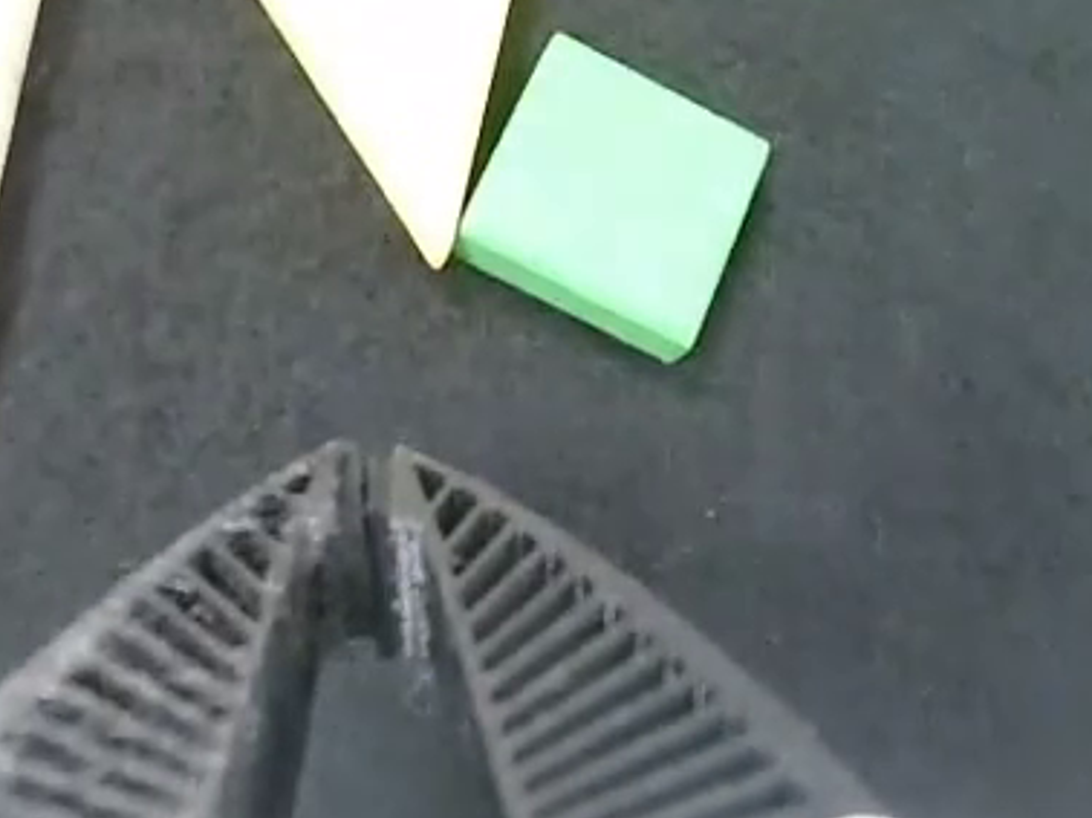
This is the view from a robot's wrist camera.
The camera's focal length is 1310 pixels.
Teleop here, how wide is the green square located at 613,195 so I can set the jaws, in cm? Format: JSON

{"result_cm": 3.6}

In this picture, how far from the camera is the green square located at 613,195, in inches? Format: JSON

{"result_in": 7.1}

